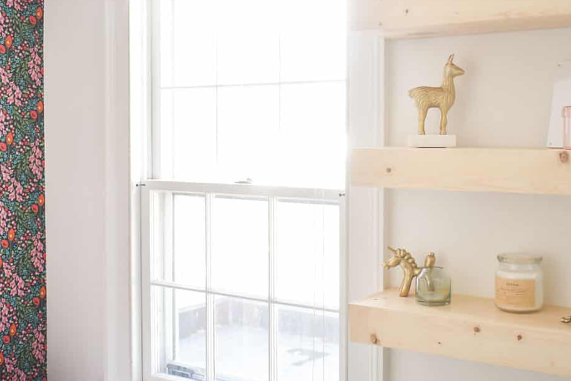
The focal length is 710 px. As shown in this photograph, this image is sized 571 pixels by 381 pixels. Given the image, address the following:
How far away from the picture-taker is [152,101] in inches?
117

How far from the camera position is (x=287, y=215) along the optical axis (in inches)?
103

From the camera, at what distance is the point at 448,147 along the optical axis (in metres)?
2.05

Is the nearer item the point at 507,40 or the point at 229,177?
the point at 507,40

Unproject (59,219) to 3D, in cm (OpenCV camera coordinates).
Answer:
(-103, 13, 326)

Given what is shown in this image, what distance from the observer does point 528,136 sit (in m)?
2.06

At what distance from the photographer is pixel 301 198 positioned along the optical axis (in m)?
2.55

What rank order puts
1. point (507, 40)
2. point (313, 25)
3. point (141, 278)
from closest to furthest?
point (507, 40), point (313, 25), point (141, 278)

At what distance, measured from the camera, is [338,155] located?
2475 millimetres

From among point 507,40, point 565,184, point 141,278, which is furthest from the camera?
point 141,278

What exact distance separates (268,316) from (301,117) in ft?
2.48

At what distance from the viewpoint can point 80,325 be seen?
3.21 metres

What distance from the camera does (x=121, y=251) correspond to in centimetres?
304

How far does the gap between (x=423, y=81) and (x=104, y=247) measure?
1594 mm

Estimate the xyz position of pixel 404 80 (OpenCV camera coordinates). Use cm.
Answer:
(39, -36, 229)

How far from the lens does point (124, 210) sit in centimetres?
302

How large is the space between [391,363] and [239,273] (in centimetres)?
71

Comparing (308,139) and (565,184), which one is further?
(308,139)

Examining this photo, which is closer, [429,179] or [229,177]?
[429,179]

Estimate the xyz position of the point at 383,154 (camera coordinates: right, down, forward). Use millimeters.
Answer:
(292, -107, 2094)

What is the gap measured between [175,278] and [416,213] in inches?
45.4

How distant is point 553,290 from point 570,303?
2.3 inches

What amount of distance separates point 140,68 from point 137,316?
3.42 feet
